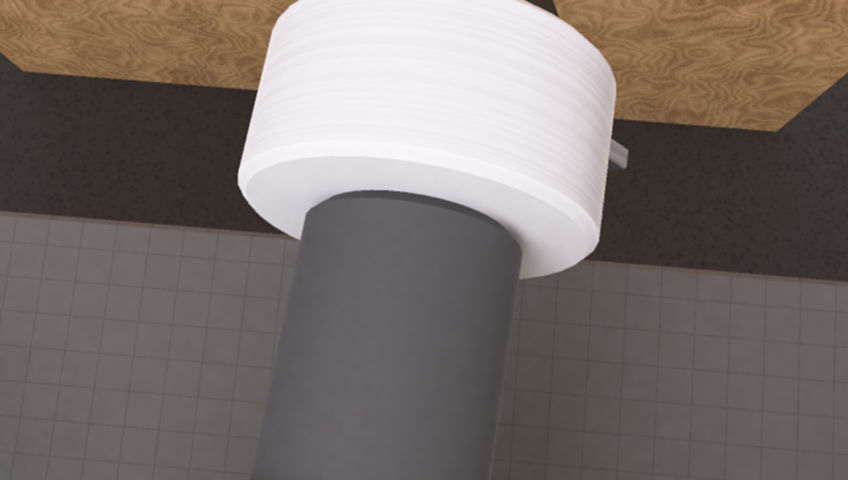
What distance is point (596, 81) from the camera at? 21.0 cm
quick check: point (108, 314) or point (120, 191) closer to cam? Point (108, 314)
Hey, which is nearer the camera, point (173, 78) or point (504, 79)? Point (504, 79)
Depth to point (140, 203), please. 117.9 cm
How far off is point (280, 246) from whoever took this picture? 35.2 cm
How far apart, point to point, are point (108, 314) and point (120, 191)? 87.3 cm
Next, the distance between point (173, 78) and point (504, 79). 105.2 cm
